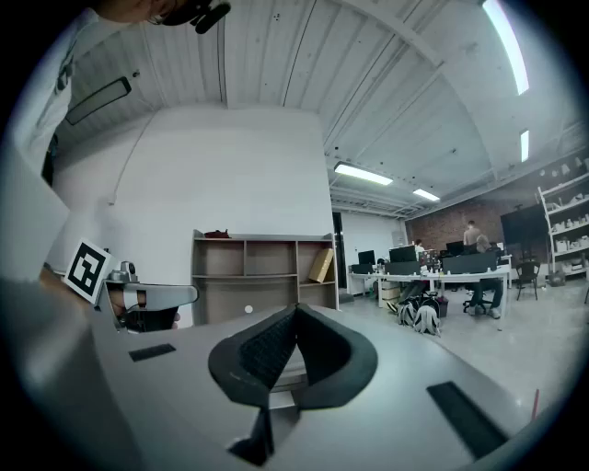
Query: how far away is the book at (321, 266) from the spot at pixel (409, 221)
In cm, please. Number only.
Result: 558.4
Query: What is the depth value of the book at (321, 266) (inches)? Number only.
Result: 33.3
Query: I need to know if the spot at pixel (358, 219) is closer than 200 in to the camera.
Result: yes
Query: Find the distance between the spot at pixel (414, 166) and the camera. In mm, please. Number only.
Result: 2204
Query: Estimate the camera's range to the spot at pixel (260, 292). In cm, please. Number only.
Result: 84.8
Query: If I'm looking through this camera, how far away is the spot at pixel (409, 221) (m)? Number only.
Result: 4.486
